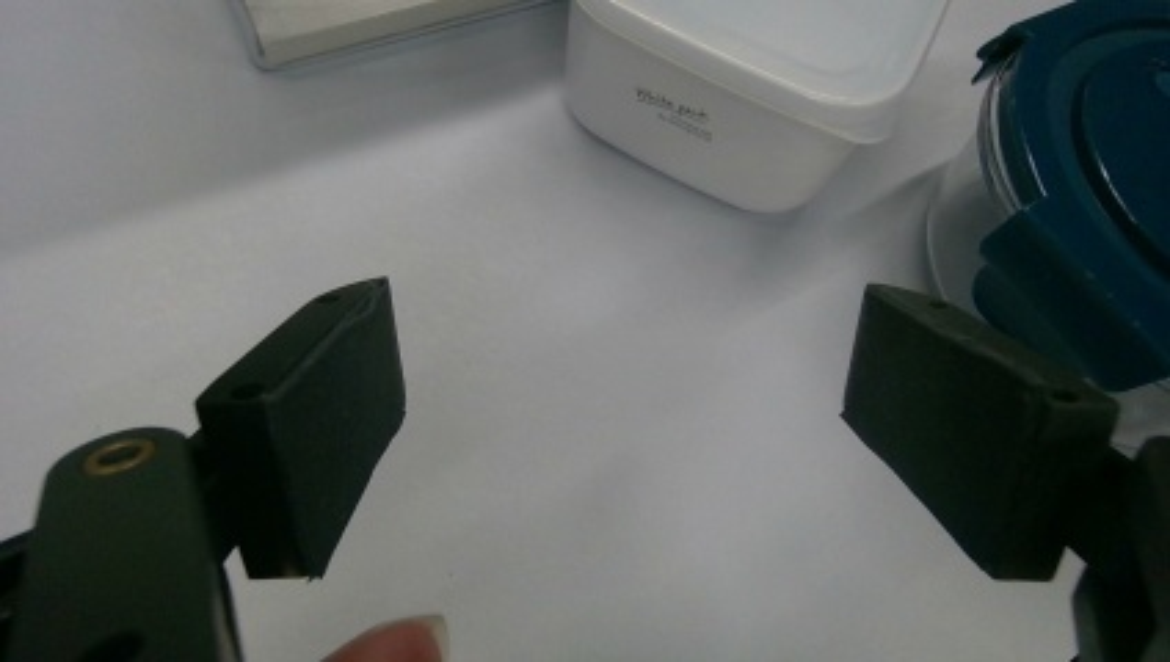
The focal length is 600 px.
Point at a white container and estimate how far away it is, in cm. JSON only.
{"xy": [738, 89], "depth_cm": 17.2}
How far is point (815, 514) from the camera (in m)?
0.180
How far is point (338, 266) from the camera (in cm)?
19.6
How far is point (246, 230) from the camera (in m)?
0.198
